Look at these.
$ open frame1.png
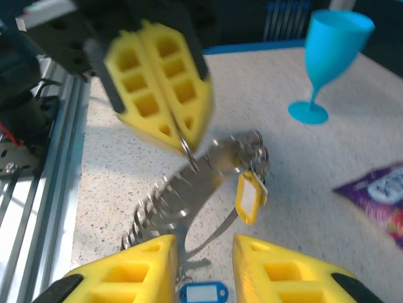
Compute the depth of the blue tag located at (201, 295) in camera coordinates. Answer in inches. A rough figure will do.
~10 inches
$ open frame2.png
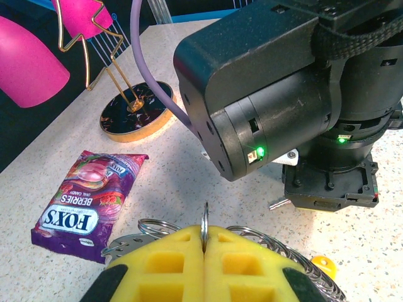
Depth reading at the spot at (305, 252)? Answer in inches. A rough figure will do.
~10 inches
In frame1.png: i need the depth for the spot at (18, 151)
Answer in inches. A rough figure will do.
~15 inches
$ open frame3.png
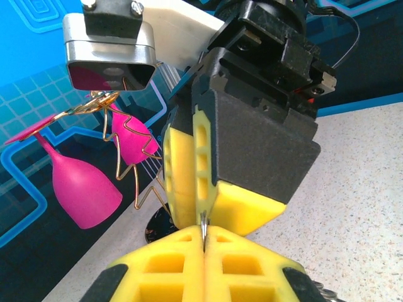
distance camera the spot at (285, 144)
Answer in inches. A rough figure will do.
~4 inches
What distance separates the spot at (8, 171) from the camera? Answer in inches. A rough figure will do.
~19 inches
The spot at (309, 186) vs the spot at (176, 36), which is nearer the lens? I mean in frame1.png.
The spot at (176, 36)
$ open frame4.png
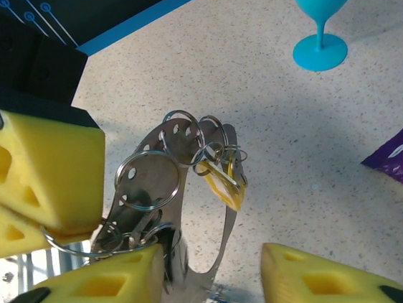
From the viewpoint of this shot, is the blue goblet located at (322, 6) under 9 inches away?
No
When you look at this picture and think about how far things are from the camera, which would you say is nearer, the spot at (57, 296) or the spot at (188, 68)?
The spot at (57, 296)
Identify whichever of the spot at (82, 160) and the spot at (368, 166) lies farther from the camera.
The spot at (368, 166)
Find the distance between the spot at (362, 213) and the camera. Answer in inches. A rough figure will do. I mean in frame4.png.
~11 inches
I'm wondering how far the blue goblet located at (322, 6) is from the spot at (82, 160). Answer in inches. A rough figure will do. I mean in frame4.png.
~13 inches
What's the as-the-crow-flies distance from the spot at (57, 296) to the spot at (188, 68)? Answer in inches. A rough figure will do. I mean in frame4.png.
~18 inches
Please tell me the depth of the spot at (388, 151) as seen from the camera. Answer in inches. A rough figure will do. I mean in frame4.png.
~12 inches
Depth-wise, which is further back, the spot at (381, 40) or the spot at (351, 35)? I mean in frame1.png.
The spot at (381, 40)
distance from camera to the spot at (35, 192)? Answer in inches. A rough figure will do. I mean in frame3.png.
~21 inches
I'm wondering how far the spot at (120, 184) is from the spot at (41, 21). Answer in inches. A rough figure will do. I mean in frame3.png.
~17 inches
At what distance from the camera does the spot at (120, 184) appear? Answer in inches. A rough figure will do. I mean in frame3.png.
~27 inches
